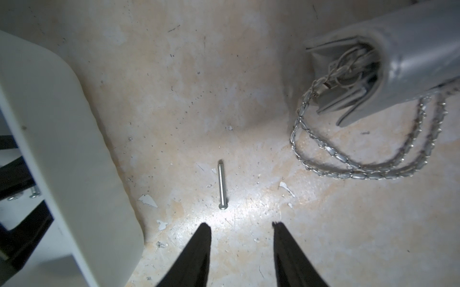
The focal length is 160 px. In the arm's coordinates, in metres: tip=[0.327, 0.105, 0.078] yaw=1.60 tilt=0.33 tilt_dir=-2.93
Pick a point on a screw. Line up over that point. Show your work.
Screw: at (222, 189)
Going straight down, the gripper lands at: (237, 185)
Offset right in the picture ≈ -0.015 m
Offset up in the picture ≈ -0.004 m
Picture right, in the arm's axes = (cos(yaw), sin(yaw)) = (cos(1.60), sin(1.60)) = (-0.029, 1.000)
Picture up, in the arm's axes = (-sin(yaw), cos(yaw)) = (-1.000, -0.029)
Move = offset right * picture right + offset up * picture up = -0.015 * (-0.029, 1.000) + (-0.004) * (-1.000, -0.029) = (0.004, -0.015) m
New position = tip + move = (0.327, 0.105) + (0.004, -0.015) = (0.331, 0.090) m
Length of the move = sqrt(0.004^2 + (-0.015)^2) = 0.016 m
Lined up already (within 0.02 m)? 0.016 < 0.02, so yes
